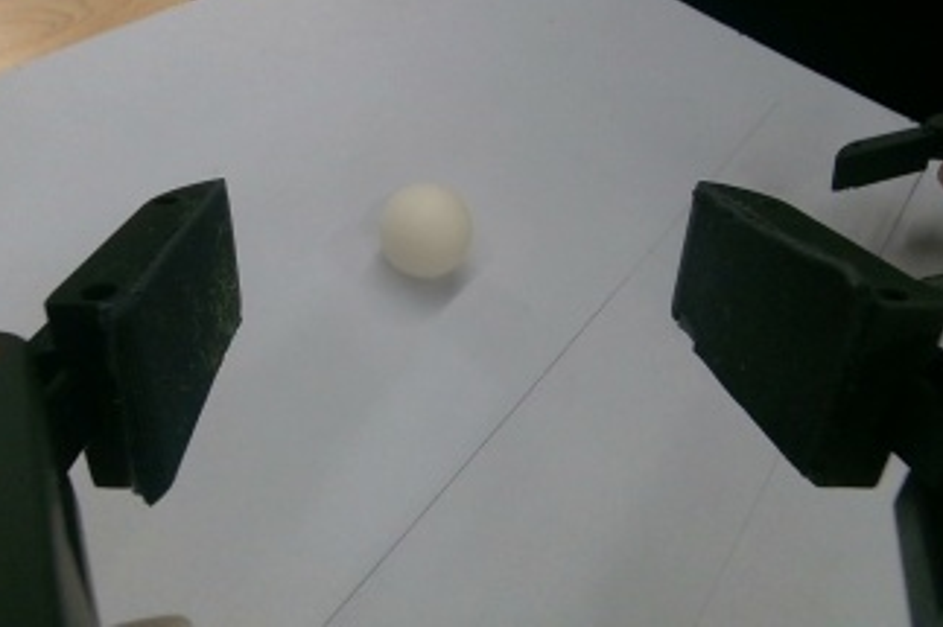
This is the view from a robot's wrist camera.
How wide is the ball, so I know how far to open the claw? Approx. 39 mm
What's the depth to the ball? Approx. 256 mm
